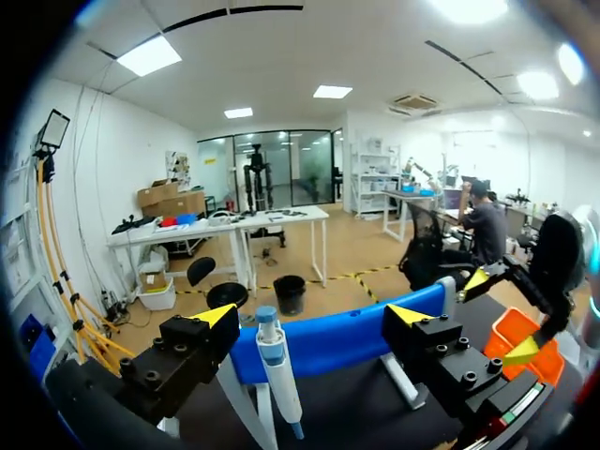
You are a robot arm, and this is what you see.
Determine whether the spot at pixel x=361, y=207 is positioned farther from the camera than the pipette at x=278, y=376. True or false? True.
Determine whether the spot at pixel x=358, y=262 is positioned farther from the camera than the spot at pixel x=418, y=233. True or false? True.
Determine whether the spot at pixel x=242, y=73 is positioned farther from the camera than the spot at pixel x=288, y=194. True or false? False.
